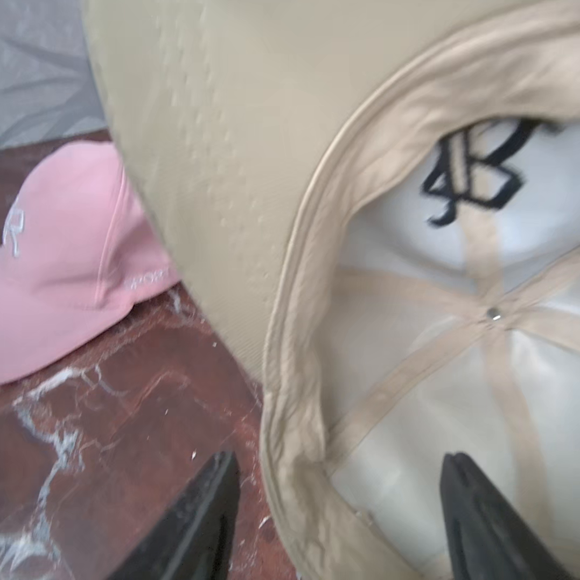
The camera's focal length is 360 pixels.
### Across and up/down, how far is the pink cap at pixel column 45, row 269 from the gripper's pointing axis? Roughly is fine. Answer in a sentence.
You'd move 26 cm left and 6 cm down.

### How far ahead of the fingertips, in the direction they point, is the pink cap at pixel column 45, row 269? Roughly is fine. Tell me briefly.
22 cm from the fingertips.

